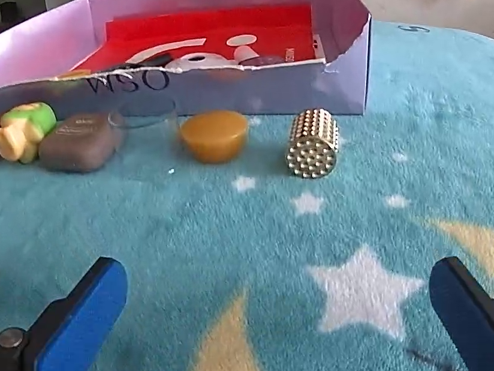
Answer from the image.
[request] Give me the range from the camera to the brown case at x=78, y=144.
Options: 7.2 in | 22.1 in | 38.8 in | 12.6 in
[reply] 7.2 in
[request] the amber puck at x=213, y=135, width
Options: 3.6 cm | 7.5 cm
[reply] 3.6 cm
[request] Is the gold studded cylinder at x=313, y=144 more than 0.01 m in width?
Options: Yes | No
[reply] Yes
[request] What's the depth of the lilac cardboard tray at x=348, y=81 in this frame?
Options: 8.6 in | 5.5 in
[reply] 8.6 in
